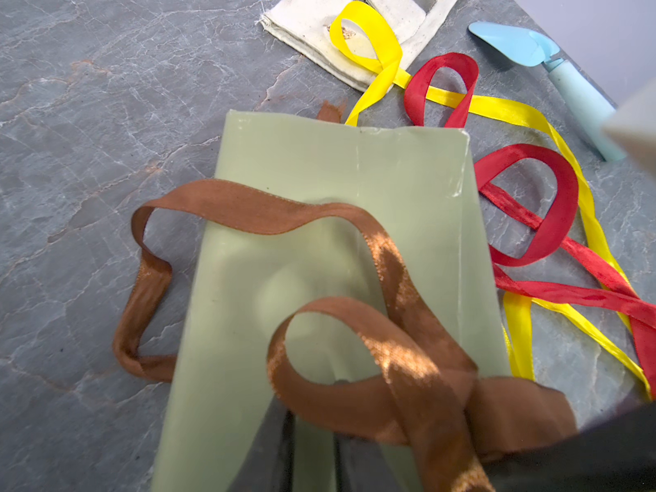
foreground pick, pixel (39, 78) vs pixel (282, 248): pixel (282, 248)
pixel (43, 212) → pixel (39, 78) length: 10.1 cm
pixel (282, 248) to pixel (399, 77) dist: 21.9 cm
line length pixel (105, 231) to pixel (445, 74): 31.5 cm
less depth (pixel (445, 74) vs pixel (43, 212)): pixel (43, 212)
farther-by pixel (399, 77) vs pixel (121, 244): 9.6 cm
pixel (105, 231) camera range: 15.7 cm
